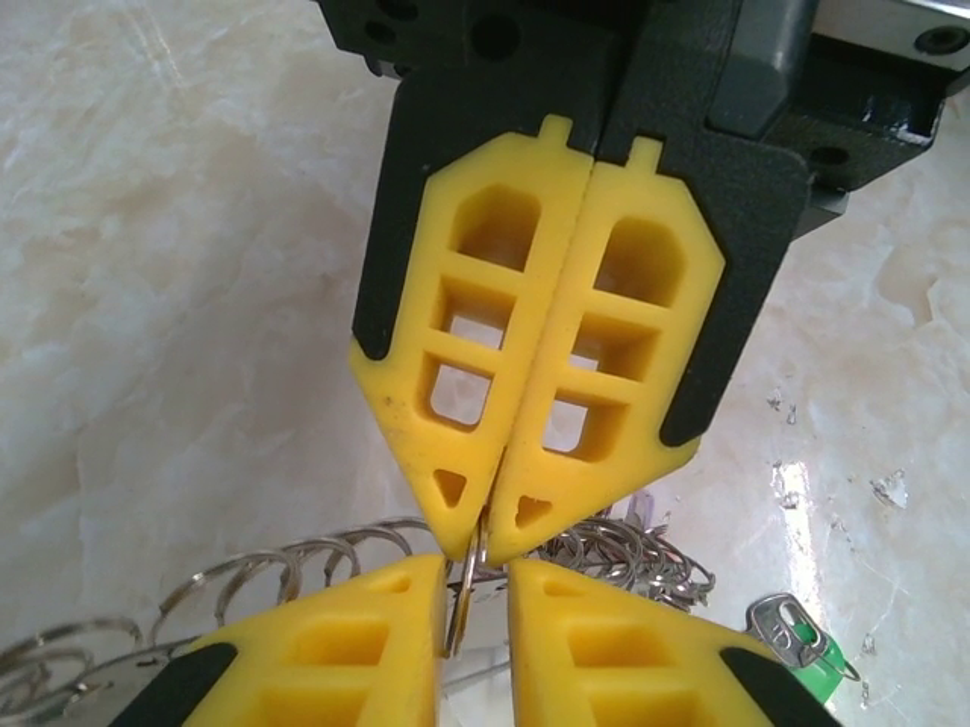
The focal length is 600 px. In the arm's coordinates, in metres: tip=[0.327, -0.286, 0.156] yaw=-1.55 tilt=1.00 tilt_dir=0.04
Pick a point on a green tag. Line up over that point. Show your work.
Green tag: pixel (820, 677)
Going straight down, the gripper lands at: (489, 664)
Error right in the image ~ 0.116 m
Error up in the image ~ -0.004 m
Image right, in the arm's axes = (cos(yaw), sin(yaw)) = (cos(-1.55), sin(-1.55)) = (0.021, -1.000)
Image up, in the arm's axes = (-sin(yaw), cos(yaw)) = (1.000, 0.021)
Move = error right * image right + error up * image up = 0.116 * (0.021, -1.000) + (-0.004) * (1.000, 0.021) = (-0.002, -0.116) m
New position = tip + move = (0.327, -0.286) + (-0.002, -0.116) = (0.325, -0.402) m
Distance to move = sqrt((-0.002)**2 + (-0.116)**2) = 0.116 m
Lined up before the move (within 0.02 m)? 0.116 >= 0.02, so no
